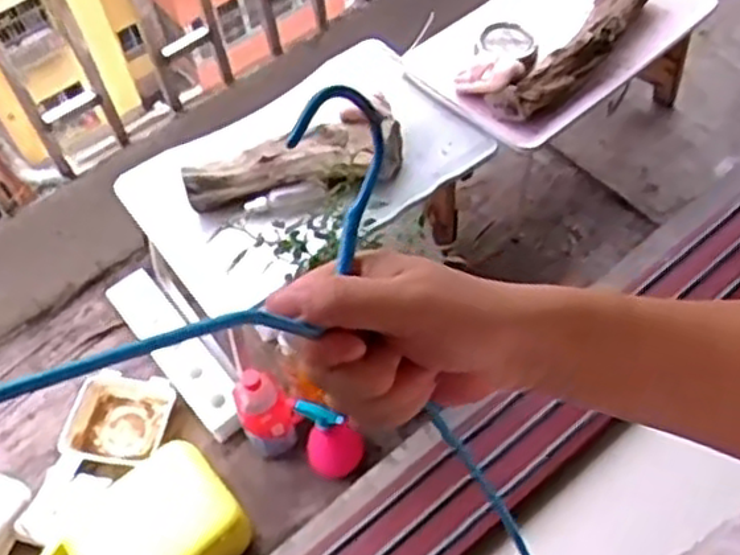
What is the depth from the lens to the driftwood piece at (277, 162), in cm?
147.1
